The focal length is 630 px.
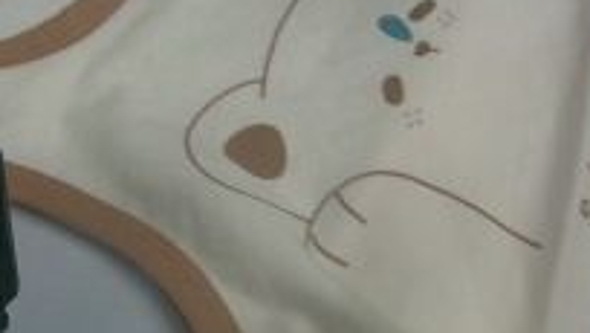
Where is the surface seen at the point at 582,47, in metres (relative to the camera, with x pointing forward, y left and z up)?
(0.233, -0.105, 0.043)

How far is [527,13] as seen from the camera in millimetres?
248

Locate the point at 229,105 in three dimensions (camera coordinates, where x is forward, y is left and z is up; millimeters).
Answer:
(213, 23, 21)

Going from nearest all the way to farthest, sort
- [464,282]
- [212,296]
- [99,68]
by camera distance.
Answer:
[212,296] < [464,282] < [99,68]

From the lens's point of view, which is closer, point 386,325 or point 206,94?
point 386,325

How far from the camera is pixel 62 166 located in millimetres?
195

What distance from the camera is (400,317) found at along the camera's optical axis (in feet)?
0.603

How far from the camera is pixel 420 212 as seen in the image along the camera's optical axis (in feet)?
0.662

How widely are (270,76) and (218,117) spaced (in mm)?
25

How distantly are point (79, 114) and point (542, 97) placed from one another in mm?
162

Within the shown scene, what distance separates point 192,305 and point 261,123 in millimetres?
69

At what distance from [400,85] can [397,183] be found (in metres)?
0.040

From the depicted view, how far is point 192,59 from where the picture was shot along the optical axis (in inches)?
8.69

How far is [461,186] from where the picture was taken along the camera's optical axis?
0.208 meters

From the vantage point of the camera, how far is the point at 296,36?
231 millimetres

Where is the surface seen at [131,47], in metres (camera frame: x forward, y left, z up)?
(0.220, 0.058, 0.042)

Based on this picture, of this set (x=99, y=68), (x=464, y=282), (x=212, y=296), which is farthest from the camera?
(x=99, y=68)

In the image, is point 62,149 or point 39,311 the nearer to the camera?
point 39,311

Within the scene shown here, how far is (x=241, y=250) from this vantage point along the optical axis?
7.33 inches

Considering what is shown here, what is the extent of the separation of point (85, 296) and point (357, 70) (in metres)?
0.120

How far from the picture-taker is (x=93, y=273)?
0.181m

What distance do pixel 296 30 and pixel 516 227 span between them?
0.338ft
